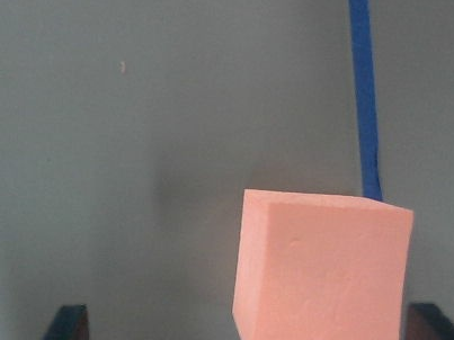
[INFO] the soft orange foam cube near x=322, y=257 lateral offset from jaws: Right by 0.032 m
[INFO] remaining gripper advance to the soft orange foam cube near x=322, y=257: 0.047 m
